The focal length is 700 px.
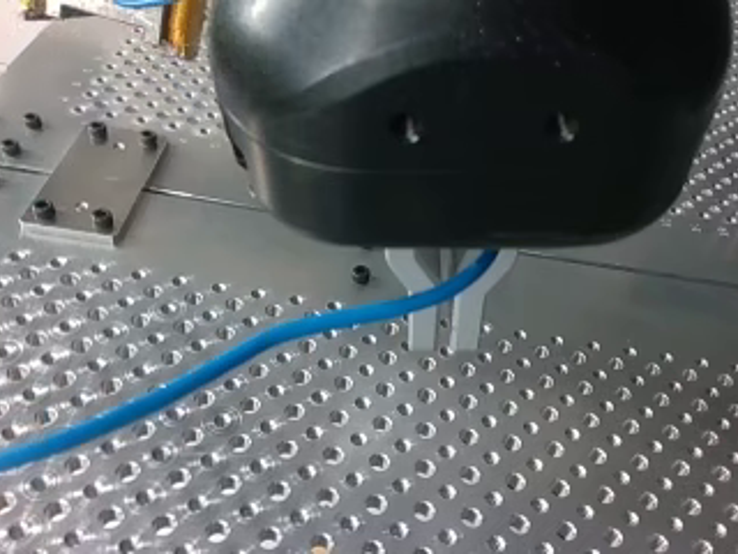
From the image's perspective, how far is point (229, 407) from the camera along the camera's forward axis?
310 millimetres

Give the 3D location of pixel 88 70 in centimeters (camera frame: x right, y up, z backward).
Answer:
(-19.3, 14.2, -49.7)

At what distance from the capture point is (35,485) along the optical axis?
273mm

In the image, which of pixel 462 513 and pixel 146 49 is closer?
pixel 462 513

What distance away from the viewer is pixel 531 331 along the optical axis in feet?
1.217

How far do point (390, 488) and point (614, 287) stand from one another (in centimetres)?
19.6

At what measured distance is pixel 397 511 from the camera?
28.4 cm

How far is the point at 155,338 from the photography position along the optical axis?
0.335 meters

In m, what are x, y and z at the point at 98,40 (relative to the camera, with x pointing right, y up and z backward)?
(-0.198, 0.173, -0.528)

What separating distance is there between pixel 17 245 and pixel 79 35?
9.18 inches

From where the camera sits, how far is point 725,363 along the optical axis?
1.225 ft

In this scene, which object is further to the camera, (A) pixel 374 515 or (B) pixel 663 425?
(B) pixel 663 425

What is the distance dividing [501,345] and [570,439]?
63mm

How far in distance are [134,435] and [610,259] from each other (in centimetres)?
28.9

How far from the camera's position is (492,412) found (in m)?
0.328

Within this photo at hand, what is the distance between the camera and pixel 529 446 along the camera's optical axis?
0.316 metres

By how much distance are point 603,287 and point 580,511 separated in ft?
0.491

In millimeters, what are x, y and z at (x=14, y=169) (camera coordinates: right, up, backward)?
(-202, 61, -411)

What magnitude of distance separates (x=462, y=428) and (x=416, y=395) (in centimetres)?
2.7

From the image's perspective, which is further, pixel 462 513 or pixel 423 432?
pixel 423 432

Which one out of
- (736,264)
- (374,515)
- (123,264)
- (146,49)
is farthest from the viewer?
(146,49)

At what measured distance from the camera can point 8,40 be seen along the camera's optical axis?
1.644 metres

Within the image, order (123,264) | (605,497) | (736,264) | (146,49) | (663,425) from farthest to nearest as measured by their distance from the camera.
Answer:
1. (146,49)
2. (736,264)
3. (123,264)
4. (663,425)
5. (605,497)
